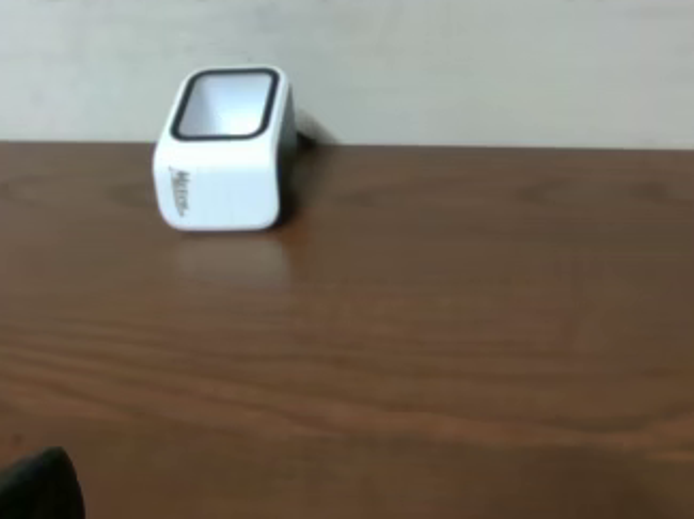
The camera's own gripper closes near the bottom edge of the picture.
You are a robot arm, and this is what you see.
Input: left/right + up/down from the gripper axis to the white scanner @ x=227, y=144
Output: left by 0.129 m, then down by 0.061 m
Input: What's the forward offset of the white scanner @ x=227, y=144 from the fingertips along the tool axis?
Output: 0.388 m
